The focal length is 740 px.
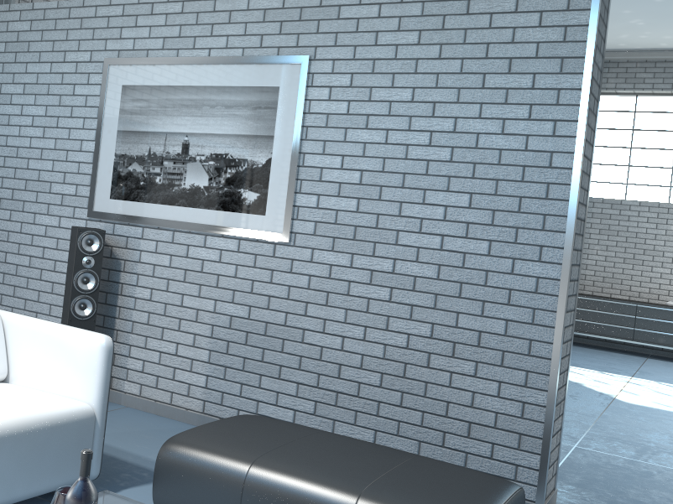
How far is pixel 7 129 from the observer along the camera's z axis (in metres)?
5.05

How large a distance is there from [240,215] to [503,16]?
5.68ft

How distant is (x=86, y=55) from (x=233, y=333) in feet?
6.82

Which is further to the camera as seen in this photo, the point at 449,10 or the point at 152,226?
the point at 152,226

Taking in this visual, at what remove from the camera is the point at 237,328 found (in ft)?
13.6

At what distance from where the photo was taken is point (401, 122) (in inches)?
147

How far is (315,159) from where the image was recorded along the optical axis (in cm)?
395

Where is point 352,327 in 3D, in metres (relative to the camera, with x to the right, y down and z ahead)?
(0.08, 0.39, 3.83)

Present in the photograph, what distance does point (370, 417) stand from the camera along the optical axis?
3.77 meters

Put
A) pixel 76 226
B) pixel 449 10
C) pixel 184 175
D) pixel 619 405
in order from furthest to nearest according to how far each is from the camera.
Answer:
1. pixel 619 405
2. pixel 76 226
3. pixel 184 175
4. pixel 449 10

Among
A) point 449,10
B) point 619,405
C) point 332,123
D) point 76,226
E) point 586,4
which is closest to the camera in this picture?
point 586,4

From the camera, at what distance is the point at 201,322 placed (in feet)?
14.0

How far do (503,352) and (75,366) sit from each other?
190 centimetres

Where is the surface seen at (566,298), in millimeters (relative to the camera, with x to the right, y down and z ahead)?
(1032, 210, 3355)

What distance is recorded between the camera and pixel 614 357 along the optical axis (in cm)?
921

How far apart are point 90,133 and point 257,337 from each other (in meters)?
1.77

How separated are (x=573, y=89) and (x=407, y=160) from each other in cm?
85

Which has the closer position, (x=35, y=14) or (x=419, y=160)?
(x=419, y=160)

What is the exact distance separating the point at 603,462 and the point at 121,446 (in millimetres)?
2770

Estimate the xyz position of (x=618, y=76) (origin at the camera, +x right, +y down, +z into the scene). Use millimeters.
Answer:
(3863, -2400, 10162)

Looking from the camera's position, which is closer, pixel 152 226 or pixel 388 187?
pixel 388 187

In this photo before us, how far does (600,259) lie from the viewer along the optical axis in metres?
10.2

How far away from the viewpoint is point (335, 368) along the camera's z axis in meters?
3.87
